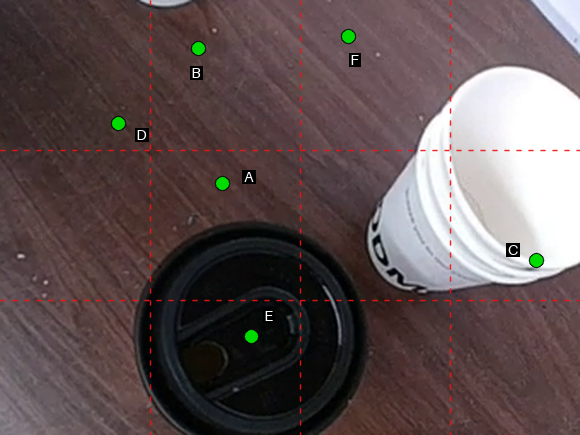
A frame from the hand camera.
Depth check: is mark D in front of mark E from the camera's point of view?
no
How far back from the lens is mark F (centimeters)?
39.1
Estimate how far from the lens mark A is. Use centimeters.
34.3
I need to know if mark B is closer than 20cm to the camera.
no
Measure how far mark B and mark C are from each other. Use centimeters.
25.1
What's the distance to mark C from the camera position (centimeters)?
21.7
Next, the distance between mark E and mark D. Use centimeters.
19.3
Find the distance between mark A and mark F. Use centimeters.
14.2
